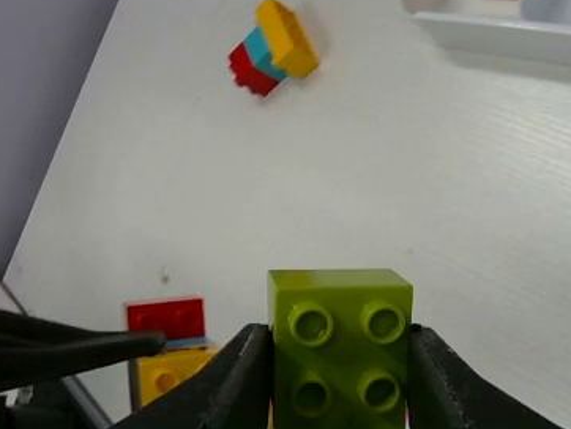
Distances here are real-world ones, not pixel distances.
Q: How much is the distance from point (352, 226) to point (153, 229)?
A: Around 9.0 in.
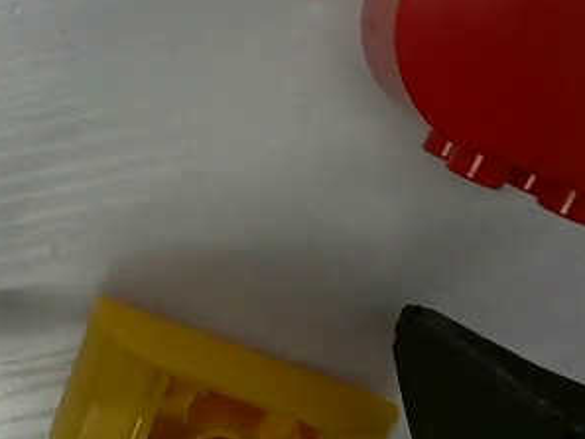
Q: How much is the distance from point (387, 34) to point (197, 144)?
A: Around 1.7 in.
